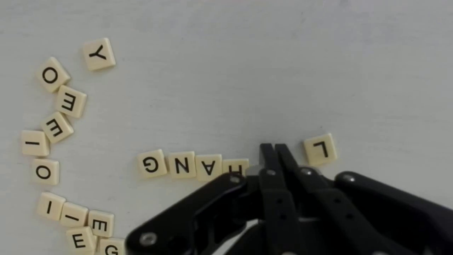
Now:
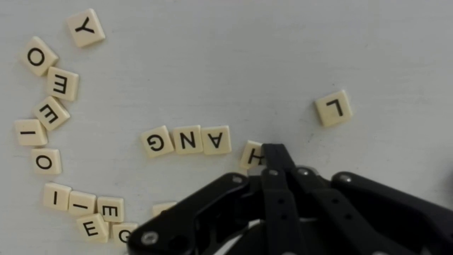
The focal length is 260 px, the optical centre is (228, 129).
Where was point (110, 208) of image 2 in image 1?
[100, 222]
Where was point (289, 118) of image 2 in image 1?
hidden
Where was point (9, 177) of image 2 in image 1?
[8, 183]
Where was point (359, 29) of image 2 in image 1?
[347, 80]
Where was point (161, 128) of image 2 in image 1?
[157, 151]
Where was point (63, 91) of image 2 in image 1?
[70, 108]
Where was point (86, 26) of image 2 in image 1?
[99, 53]
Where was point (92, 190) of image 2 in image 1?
[85, 203]
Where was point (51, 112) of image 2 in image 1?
[56, 126]
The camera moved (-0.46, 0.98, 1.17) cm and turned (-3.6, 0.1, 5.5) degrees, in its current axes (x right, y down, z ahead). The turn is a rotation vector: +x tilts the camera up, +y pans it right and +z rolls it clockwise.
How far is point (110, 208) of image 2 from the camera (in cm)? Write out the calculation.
Same point in image 1: (100, 222)
Lens distortion: small
With the camera's turn undone = (100, 222) rotated by (3.6, -0.1, -5.5) degrees = (111, 216)
Shift in y = 216 - 208 = 8 px, too small to triangulate
Estimated depth ≈ 19.4 cm
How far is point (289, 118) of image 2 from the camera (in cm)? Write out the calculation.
Same point in image 1: hidden, so can't triangulate
Estimated depth ≈ 17.2 cm
